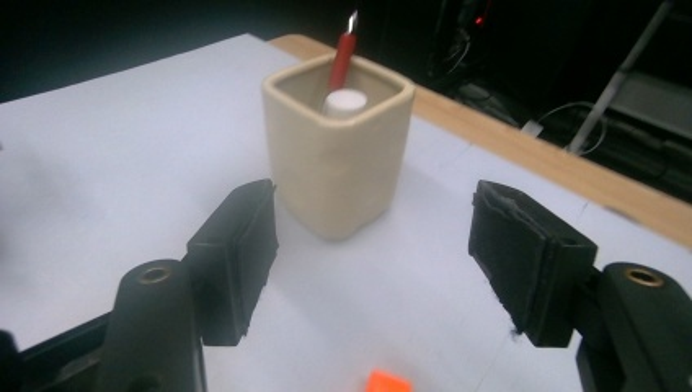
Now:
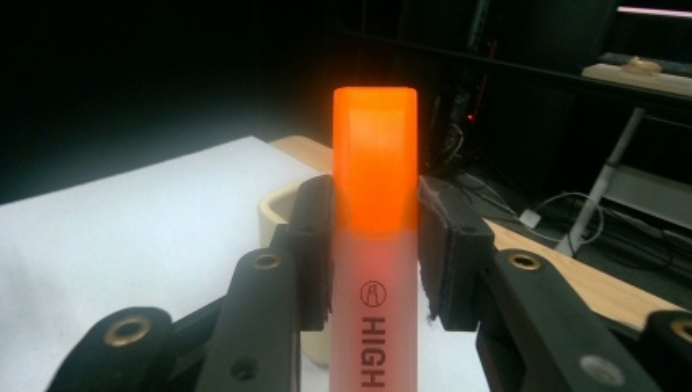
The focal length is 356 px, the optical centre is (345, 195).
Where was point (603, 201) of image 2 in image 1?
[607, 112]
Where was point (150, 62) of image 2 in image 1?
out of view
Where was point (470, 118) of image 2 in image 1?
[479, 22]
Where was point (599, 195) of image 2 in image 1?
[605, 104]
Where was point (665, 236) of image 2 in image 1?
[663, 147]
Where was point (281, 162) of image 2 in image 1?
[280, 60]
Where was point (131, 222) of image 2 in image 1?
[133, 119]
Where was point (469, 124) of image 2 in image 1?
[477, 29]
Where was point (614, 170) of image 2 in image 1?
[625, 77]
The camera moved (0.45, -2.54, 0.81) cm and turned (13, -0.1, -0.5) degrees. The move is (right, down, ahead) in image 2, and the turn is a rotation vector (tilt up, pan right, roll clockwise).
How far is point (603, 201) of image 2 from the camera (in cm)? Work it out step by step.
In image 1: (607, 112)
Lens distortion: small
Without the rotation = (607, 112) rotated by (-13, 0.1, 0.5) degrees = (602, 196)
Parallax in y = 196 − 201 = -5 px, too small to triangulate
Depth by eye ≈ 160.9 cm
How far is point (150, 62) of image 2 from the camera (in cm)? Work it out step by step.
In image 1: out of view, so can't triangulate
Depth by eye ≈ 95.5 cm
